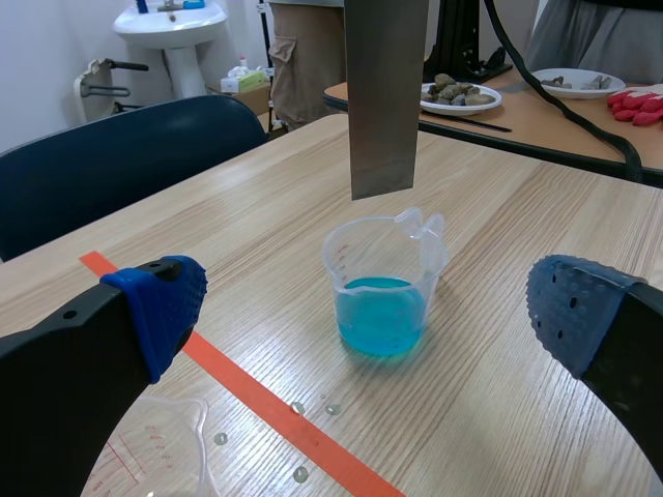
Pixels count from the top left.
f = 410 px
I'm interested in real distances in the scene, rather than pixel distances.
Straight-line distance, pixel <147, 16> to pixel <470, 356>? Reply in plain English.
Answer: Measured point to point, pixel <147, 16> and pixel <470, 356> are 266.4 cm apart.
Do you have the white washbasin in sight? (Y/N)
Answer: Y.
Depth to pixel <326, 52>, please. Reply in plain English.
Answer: The distance from the camera to pixel <326, 52> comes out to 110.2 cm.
